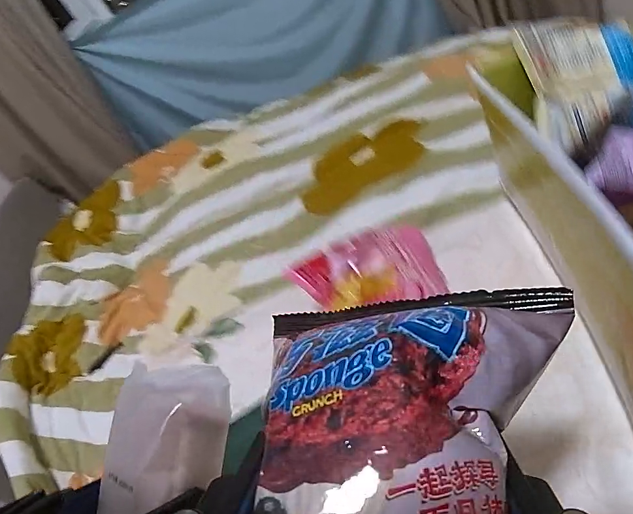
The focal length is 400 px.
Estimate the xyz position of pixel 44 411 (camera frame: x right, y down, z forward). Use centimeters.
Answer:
(-62.3, 29.4, 69.2)

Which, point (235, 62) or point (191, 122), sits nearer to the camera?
point (235, 62)

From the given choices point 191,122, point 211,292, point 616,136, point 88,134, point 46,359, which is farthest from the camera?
point 191,122

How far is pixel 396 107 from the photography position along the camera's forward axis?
82.5 cm

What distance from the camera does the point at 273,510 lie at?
7.3 centimetres

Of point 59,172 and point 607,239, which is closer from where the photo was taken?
point 607,239

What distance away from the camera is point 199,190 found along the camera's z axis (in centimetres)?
97.7

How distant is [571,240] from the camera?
18.0cm

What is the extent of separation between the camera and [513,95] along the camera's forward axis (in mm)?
256

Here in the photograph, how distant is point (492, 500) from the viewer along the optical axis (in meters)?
0.064

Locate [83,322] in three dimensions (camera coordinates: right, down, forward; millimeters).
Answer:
(-581, 127, 862)

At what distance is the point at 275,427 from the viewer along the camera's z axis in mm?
89

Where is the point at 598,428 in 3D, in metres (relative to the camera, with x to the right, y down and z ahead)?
(0.162, 0.093, 0.172)

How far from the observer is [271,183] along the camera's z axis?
86.8 centimetres

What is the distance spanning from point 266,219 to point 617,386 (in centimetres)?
70.3

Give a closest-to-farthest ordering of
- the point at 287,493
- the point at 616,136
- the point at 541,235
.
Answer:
the point at 287,493
the point at 616,136
the point at 541,235

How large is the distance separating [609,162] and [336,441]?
8.36 inches

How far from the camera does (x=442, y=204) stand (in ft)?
1.924

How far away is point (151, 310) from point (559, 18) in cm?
145.4

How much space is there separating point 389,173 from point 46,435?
34.56 inches

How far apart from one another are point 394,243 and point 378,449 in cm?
21.3

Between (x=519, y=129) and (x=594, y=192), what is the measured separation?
6.7cm

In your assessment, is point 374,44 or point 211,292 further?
point 374,44
